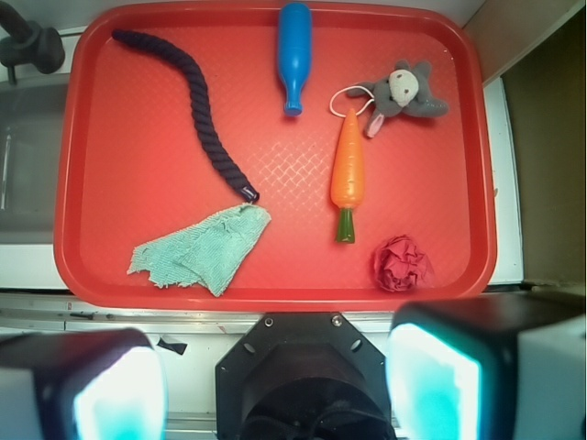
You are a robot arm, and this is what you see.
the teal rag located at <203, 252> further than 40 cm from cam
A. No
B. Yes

A.

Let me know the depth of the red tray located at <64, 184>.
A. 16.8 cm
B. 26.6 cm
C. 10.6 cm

B.

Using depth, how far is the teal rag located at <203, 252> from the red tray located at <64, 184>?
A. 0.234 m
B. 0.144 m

B.

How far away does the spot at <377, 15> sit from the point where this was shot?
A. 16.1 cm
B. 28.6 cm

B.

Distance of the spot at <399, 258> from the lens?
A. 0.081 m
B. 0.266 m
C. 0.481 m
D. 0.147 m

B.

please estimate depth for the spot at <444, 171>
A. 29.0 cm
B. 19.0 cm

A.

